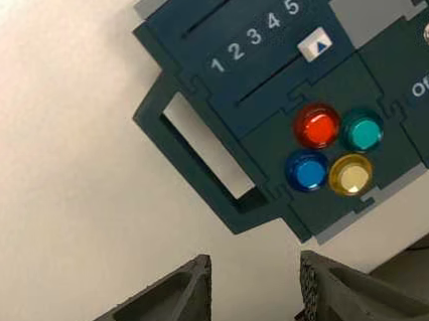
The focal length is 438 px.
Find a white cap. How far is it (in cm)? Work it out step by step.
Location: (316, 44)
Edges: (302, 55), (327, 34)
Size in pixels = √((327 - 302)² + (55 - 34)²) = 33 px
Real size ≈ 2.0 cm
Distance = focal length × real size / size in pixels = 438 × 2.0 / 33 = 26.5 cm
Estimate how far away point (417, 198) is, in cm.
43.9
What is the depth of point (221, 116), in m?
0.30
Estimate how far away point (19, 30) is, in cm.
34.7
